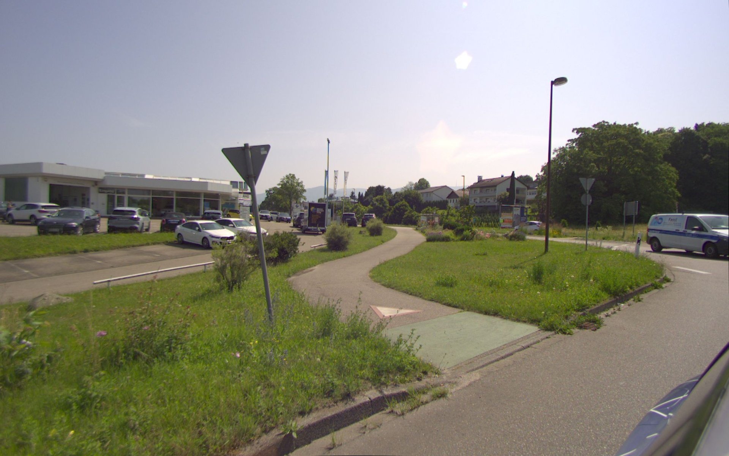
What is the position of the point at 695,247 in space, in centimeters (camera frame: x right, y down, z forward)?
(1513, 106, 1700)

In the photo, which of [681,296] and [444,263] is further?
[444,263]

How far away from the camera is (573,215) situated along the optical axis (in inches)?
2989

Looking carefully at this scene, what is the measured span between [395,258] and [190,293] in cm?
877

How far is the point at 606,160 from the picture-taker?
77229 mm

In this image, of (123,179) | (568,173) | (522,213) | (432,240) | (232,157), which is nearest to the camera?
(232,157)

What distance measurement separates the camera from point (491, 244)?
21.9 meters

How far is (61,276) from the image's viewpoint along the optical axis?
13.9m

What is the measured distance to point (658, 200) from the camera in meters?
71.7

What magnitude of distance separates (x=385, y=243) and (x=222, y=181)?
4039 centimetres

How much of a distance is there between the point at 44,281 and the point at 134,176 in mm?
45564

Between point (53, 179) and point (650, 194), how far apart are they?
92.7m

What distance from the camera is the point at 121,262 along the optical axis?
16.4 metres

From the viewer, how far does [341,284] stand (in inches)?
396

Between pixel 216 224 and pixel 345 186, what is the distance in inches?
1417

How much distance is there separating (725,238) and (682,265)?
5222 mm

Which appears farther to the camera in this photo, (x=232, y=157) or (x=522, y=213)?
(x=522, y=213)

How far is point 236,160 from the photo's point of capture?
461cm

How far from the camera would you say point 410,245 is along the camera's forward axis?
892 inches

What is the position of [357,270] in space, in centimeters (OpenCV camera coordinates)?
(-7, 158, 1325)

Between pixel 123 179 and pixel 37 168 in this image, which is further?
pixel 123 179

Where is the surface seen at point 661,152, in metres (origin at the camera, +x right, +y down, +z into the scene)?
(63.53, -14.31, 79.27)

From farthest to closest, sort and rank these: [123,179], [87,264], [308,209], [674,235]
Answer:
[123,179] → [308,209] → [674,235] → [87,264]
